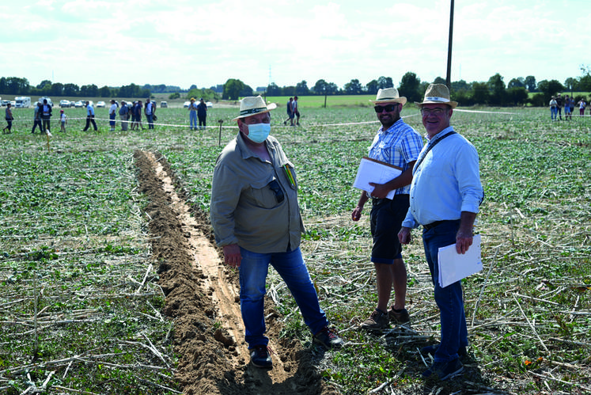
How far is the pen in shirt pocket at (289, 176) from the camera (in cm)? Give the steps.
Edges: (285, 164), (294, 187)
Real size ≈ 24.3 cm
Apparent size = √((294 - 285)² + (187 - 164)²) = 25 px
Focal length ≈ 500 px
Distance = focal length × real size / apparent size = 500 × 24.3 / 25 = 486.0 cm
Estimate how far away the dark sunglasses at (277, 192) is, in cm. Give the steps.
Edges: (271, 180), (282, 201)
Real size ≈ 21.2 cm
Apparent size = √((282 - 271)² + (201 - 180)²) = 24 px
Distance = focal length × real size / apparent size = 500 × 21.2 / 24 = 441.7 cm
